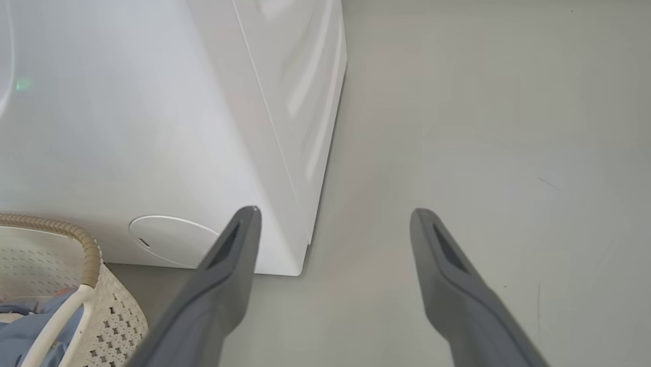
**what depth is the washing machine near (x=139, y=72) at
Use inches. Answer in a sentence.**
The washing machine near (x=139, y=72) sits about 8.0 inches away.

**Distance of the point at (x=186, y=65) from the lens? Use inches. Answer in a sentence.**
It's about 7.7 inches away.

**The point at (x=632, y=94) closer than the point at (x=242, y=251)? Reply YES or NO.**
NO.

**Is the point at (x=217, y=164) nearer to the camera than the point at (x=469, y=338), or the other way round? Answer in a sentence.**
The nearer one is the point at (x=469, y=338).

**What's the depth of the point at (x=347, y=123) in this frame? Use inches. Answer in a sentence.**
The depth is 21.6 inches.

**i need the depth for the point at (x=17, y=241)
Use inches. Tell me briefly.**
Maybe 14.3 inches.

